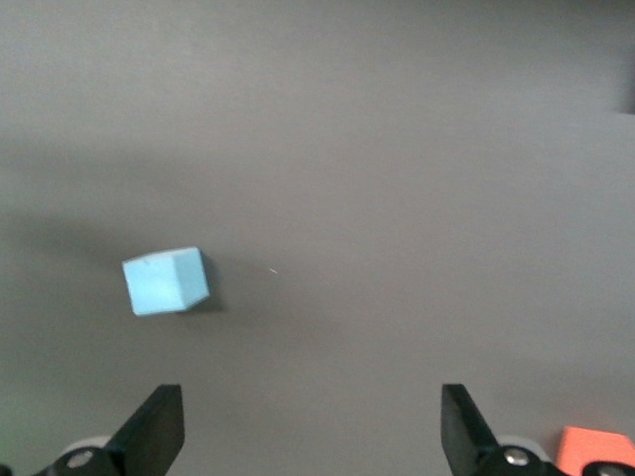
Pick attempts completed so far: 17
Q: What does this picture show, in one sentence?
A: It shows a plain grey surface with a light blue block on it, an orange object at the lower right, and a pair of black gripper fingers at the bottom.
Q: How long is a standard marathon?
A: A standard marathon is about 42.2 kilometres long.
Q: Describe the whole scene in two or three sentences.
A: A light blue block sits on a plain grey surface, casting a soft shadow. Two black gripper fingers reach in from the bottom edge, and an orange object is partly visible in the bottom right corner.
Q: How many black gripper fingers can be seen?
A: Two gripper fingers
Q: Need depth of the orange block at (605,451) from the camera. Measure in cm. Leave out the unit.
A: 44.8
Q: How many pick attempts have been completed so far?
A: 17 pick attempts have been completed so far.
